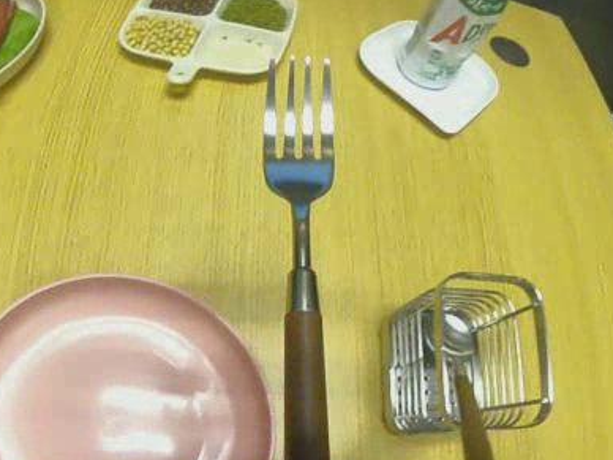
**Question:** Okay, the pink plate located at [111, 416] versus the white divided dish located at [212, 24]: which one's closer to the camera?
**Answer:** The pink plate

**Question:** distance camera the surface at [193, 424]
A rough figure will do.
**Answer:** 12 in

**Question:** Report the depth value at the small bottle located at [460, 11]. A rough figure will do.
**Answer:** 16 in

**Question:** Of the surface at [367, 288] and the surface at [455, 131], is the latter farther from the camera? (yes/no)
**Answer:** Yes

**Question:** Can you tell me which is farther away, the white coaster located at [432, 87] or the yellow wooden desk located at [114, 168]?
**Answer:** The white coaster

